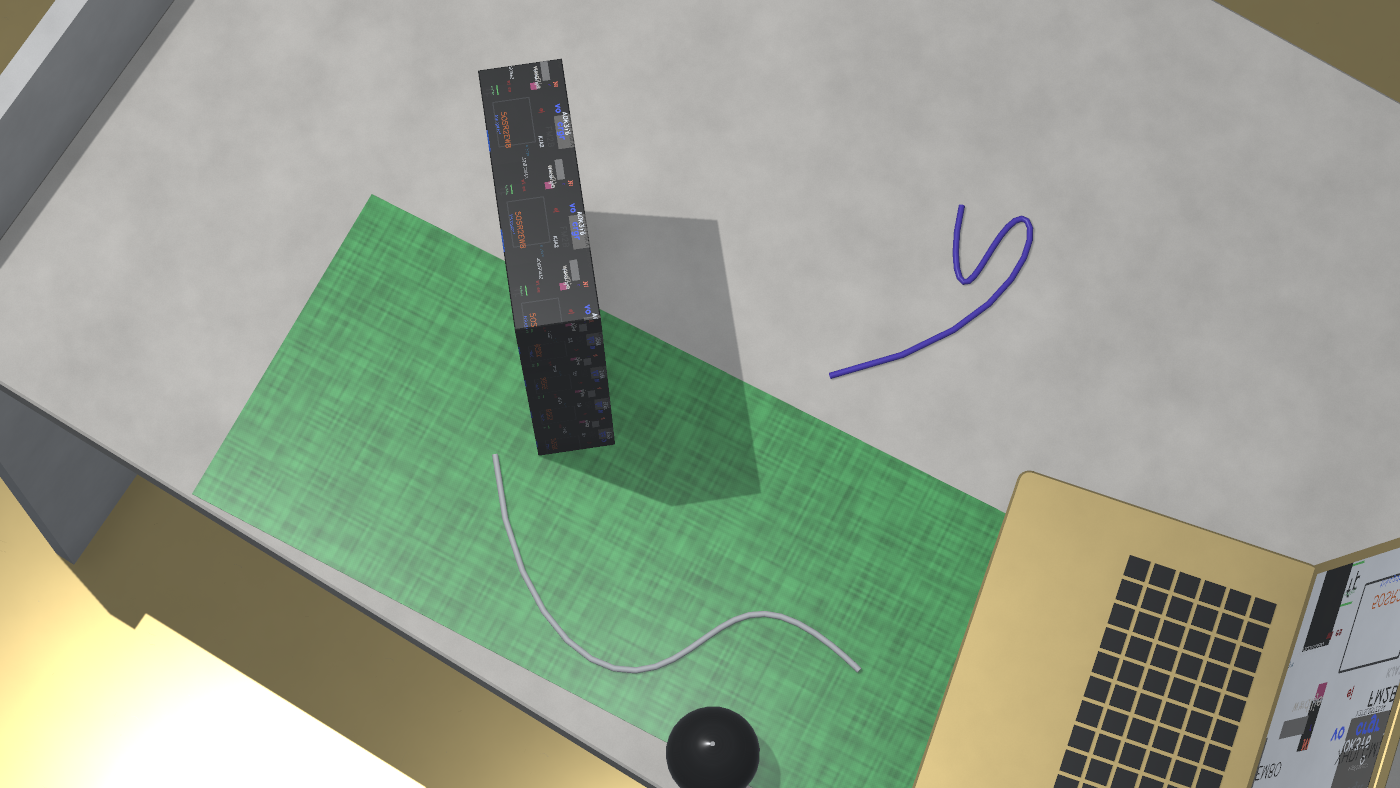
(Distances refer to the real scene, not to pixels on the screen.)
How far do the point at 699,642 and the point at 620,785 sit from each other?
25.21 inches

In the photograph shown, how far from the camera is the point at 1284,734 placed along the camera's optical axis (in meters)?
2.403

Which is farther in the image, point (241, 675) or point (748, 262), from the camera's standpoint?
point (241, 675)

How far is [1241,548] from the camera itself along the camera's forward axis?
248.2cm

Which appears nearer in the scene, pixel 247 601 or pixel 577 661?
pixel 577 661

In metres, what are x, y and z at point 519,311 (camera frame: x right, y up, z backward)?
(-0.119, 0.054, -2.248)

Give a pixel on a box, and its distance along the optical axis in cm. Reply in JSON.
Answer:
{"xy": [547, 255], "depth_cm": 225.9}

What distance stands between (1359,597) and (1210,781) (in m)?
0.173

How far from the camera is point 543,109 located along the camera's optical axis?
2.291 m

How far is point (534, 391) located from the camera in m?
2.373

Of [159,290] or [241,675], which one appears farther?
[241,675]

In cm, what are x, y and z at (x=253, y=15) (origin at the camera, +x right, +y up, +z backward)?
(-34.3, 29.1, -263.0)

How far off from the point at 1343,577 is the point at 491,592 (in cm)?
61.1

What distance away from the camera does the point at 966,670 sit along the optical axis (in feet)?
8.060

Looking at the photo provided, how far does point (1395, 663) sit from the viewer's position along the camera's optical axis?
2276 mm

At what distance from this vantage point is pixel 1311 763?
2.338m

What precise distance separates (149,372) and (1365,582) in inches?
35.43

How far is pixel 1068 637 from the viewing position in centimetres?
246.3
